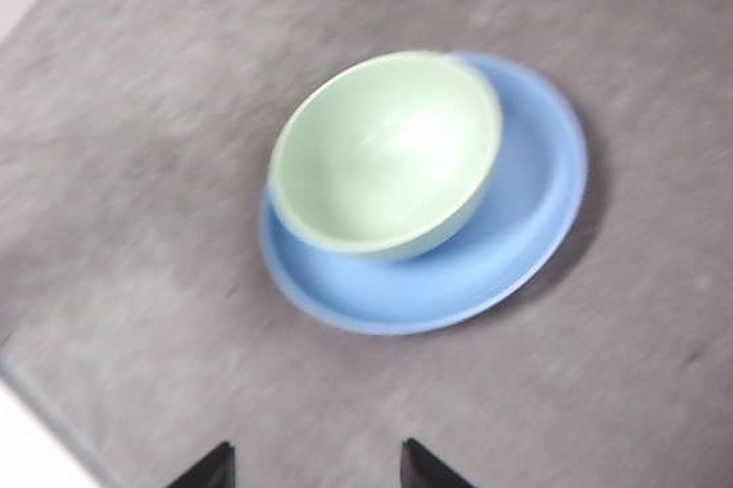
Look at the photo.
- fingertip-to-plate at column 532, row 212 distance: 0.280 m
- remaining end effector advance to the bowl at column 387, row 149: 0.316 m
- fingertip line-up move for the bowl at column 387, row 149: Right: 0.049 m, up: 0.029 m
